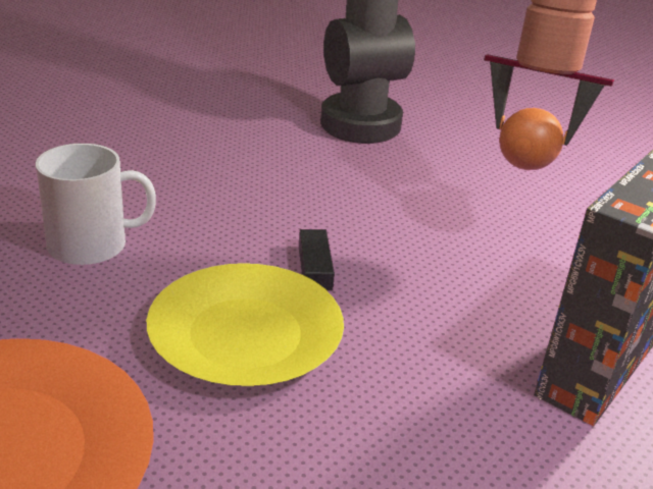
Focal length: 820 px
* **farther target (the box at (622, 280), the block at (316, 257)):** the block
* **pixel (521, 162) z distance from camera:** 85.8 centimeters
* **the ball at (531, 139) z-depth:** 84.1 centimeters
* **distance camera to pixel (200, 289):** 85.2 centimeters
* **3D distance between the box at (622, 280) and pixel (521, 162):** 22.4 centimeters
